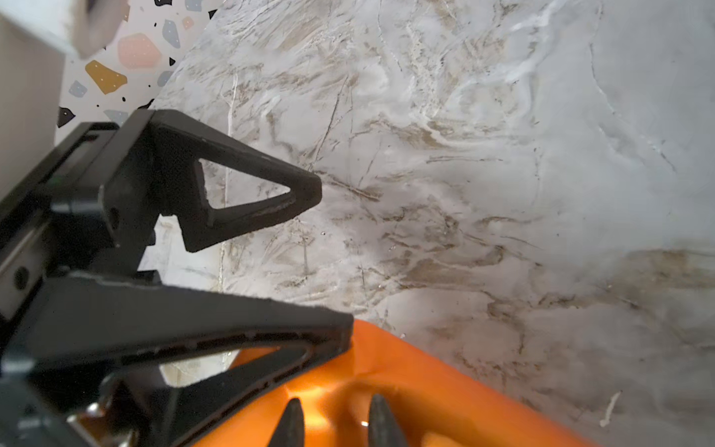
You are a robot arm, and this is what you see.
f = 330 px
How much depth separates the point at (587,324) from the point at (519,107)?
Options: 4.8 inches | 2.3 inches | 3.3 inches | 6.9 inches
2.3 inches
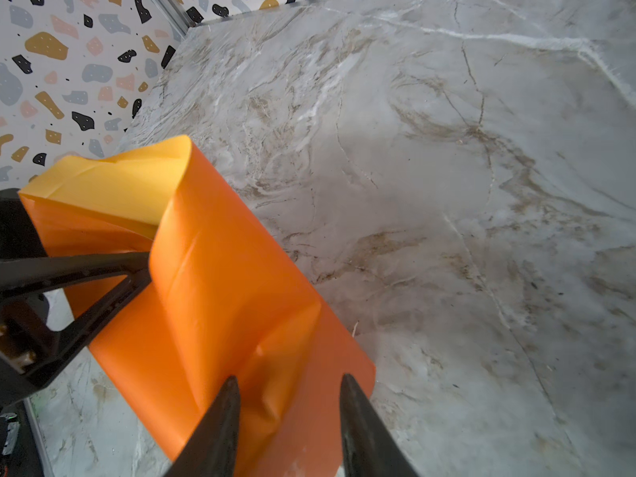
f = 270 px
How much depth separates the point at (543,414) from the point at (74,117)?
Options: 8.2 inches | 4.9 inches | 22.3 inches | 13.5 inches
13.5 inches
